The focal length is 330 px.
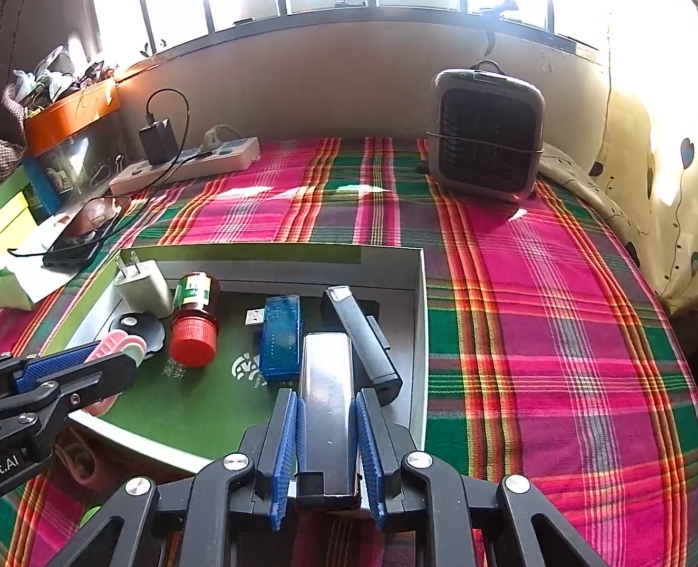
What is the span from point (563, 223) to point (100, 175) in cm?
78.0

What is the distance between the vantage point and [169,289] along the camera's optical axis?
0.753ft

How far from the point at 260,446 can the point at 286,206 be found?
268mm

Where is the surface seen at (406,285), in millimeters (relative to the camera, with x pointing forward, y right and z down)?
(209, 37, 1)

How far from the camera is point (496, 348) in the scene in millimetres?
182

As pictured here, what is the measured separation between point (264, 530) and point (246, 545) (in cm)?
7.8

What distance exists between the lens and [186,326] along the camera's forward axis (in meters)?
0.16

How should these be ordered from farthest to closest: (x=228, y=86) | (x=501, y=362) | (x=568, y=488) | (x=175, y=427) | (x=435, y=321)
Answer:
(x=228, y=86) → (x=435, y=321) → (x=501, y=362) → (x=175, y=427) → (x=568, y=488)

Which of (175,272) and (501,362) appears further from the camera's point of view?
(175,272)

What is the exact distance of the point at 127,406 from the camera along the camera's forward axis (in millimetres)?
155

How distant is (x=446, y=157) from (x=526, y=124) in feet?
0.30

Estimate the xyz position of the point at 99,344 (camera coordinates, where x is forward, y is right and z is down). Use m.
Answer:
(0.127, -0.126, 0.028)

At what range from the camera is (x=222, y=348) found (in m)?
0.19

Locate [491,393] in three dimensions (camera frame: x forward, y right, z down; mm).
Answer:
(158, 79, 58)

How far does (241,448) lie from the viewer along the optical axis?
0.261 ft

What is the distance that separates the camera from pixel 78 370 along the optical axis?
0.10m

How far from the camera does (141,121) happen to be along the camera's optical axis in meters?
0.52

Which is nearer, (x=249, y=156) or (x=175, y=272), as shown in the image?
(x=175, y=272)

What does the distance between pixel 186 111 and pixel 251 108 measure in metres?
0.14

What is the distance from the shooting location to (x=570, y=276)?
0.23 m

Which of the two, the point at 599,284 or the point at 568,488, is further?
the point at 599,284

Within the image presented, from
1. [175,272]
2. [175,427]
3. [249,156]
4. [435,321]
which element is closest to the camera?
[175,427]

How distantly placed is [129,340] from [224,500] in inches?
4.46
